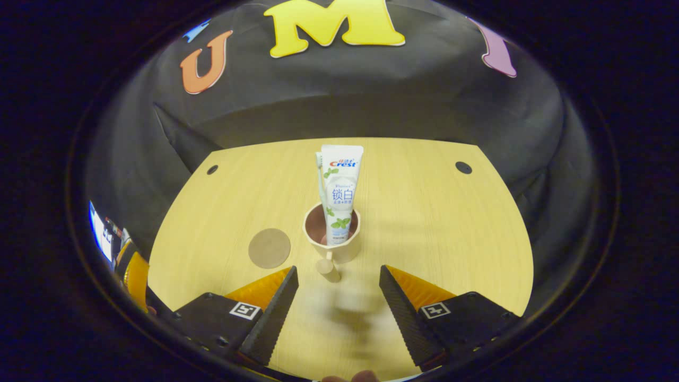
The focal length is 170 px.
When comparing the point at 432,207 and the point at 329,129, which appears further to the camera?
the point at 329,129

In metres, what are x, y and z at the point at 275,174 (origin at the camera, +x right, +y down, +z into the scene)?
(-0.177, -0.069, 0.447)

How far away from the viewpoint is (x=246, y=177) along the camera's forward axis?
45.4 cm

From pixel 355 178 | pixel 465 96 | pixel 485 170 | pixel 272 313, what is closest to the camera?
pixel 272 313

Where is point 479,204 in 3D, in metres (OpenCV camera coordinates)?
(0.331, 0.022, 0.308)

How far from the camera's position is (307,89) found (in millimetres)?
381

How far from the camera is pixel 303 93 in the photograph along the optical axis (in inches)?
15.37

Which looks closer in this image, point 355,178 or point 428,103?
point 355,178

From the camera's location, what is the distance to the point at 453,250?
0.836 ft

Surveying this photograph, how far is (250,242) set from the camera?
315 millimetres

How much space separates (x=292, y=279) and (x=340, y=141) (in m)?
0.48

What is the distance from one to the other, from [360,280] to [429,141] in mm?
498

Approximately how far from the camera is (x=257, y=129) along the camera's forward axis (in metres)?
0.51

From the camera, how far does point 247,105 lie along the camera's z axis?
42.3 centimetres

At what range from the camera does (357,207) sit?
0.35m

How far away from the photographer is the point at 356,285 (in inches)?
9.62

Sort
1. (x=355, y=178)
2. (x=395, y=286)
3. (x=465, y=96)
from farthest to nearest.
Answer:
(x=465, y=96) > (x=355, y=178) > (x=395, y=286)

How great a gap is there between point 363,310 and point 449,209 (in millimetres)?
283

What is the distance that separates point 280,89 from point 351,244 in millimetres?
488

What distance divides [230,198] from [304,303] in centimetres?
35.9

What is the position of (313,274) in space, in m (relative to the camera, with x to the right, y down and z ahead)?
(-0.045, 0.152, 0.265)

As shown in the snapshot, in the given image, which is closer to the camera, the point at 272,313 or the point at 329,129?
the point at 272,313

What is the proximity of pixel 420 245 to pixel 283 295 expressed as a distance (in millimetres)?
259
